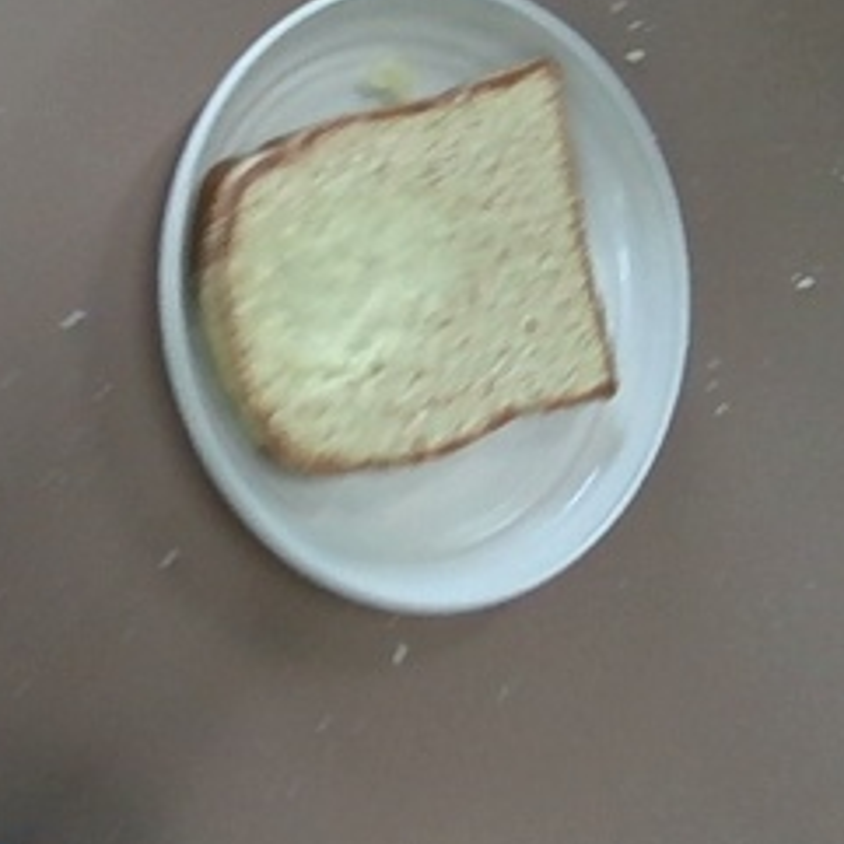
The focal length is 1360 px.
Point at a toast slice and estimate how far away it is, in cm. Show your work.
Pixel: (390, 257)
Edges: (357, 116), (452, 449)
Apparent size = √((452 − 357)² + (449 − 116)²) = 346 px
Real size ≈ 10.8 cm
Depth = focal length × real size / apparent size = 1360 × 10.8 / 346 = 42.5 cm
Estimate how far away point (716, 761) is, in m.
0.52
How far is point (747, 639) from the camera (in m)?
0.53
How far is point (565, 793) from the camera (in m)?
0.49
